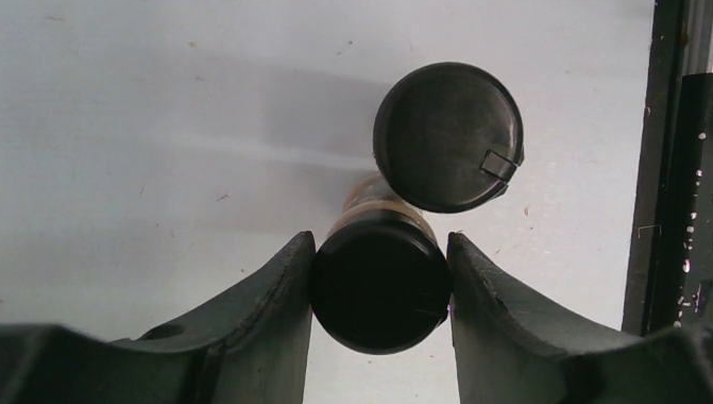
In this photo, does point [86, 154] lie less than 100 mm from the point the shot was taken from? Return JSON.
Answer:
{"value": false}
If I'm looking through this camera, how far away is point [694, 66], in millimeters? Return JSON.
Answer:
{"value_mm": 213}
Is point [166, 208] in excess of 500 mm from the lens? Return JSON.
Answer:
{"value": false}
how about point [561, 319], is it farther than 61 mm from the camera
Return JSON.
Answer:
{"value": true}
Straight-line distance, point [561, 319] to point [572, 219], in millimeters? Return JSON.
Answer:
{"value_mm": 168}
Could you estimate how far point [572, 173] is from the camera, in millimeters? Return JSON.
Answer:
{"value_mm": 223}
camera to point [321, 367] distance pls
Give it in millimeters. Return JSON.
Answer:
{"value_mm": 249}
